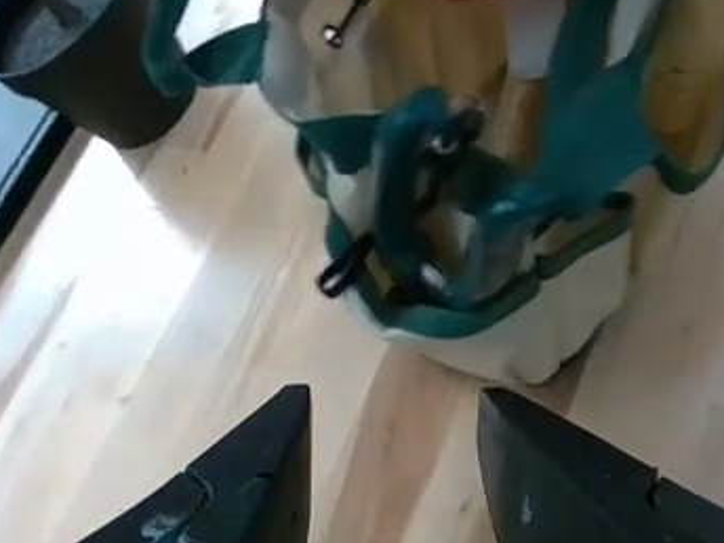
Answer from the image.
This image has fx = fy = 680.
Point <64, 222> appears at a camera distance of 470mm.
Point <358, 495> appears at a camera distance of 306mm.
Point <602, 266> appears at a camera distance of 224mm.
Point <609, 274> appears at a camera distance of 231mm.
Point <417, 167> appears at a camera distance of 176mm.
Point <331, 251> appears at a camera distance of 234mm.
